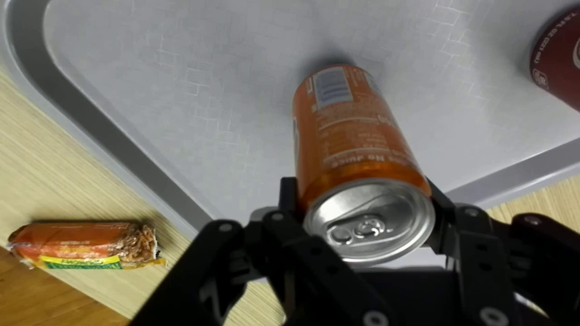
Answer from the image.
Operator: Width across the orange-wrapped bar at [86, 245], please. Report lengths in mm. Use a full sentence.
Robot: The orange-wrapped bar at [86, 245] is approximately 42 millimeters in width.
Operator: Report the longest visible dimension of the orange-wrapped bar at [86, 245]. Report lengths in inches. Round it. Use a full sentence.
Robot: The longest side of the orange-wrapped bar at [86, 245] is approximately 5 inches.
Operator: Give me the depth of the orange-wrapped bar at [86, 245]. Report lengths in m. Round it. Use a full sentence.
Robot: From the viewpoint of this photo, the orange-wrapped bar at [86, 245] is 0.28 meters away.
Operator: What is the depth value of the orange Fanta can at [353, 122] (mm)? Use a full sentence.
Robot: In this image, the depth of the orange Fanta can at [353, 122] is roughly 141 millimeters.
